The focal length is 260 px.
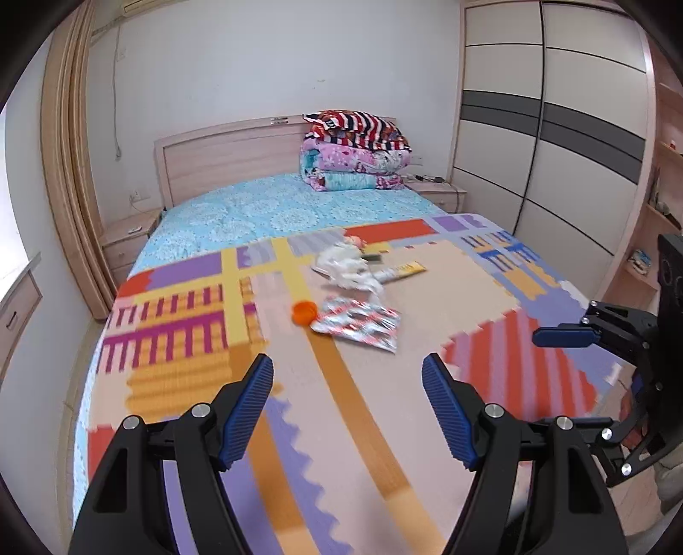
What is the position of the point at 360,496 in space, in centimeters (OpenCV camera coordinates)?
(0.9, 15.7, 15.6)

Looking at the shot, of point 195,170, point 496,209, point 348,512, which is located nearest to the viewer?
point 348,512

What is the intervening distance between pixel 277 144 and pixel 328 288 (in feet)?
5.50

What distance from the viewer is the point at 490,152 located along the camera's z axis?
66.41 inches

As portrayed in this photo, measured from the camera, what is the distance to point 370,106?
161.4cm

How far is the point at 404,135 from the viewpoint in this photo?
184.2 centimetres

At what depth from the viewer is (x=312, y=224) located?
1.09 metres

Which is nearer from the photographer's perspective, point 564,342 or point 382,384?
point 564,342

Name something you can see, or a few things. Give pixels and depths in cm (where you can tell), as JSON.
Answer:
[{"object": "sliding wardrobe", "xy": [555, 141]}, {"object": "orange cap", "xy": [304, 311], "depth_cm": 29.7}, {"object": "patterned mat", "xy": [427, 299], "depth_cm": 33.5}, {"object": "yellow-ended tube", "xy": [404, 271], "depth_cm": 37.0}]

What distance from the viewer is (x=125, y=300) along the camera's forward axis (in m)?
0.29

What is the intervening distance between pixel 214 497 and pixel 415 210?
1.45 m

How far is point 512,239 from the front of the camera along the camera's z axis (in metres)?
0.49

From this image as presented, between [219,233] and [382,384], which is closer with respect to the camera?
[382,384]

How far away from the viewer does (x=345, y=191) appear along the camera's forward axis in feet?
4.85

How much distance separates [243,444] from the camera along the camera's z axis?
73 millimetres

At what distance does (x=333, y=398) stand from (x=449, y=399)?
0.16 meters

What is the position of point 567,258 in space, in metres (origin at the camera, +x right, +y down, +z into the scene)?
(1.483, -0.229, 1.312)

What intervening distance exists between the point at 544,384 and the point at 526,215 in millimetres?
1850
